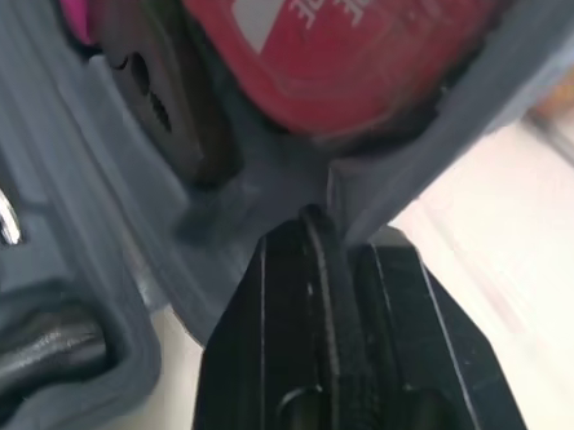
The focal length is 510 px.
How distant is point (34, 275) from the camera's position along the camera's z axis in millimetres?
110

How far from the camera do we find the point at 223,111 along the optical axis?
0.105 meters

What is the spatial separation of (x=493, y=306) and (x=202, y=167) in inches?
8.11

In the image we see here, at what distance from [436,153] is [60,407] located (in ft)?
0.289

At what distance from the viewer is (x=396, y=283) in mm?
68

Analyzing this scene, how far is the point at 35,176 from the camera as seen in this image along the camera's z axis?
0.121m

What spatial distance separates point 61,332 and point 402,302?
0.245 feet

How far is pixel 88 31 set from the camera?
0.125 meters

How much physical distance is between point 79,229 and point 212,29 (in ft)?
0.195

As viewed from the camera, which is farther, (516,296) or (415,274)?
(516,296)

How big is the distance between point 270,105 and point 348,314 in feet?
0.112

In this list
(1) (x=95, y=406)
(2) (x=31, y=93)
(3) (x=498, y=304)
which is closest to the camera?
(1) (x=95, y=406)

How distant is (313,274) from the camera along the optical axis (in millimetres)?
69

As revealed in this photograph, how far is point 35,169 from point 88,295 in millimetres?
34

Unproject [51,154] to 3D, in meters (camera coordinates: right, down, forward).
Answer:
(-0.057, -0.015, 0.123)

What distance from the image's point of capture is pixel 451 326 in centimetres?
6.4

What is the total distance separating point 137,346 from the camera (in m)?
0.110

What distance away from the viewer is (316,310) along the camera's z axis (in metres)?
0.064

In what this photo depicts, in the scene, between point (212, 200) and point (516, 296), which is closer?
point (212, 200)

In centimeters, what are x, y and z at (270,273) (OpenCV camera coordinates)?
(-0.2, 0.8, 7.1)

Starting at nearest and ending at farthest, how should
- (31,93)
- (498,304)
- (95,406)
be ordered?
(95,406) → (31,93) → (498,304)

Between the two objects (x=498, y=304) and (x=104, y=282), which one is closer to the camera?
(x=104, y=282)

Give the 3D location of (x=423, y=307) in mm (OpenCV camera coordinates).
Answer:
(17, 12, 65)
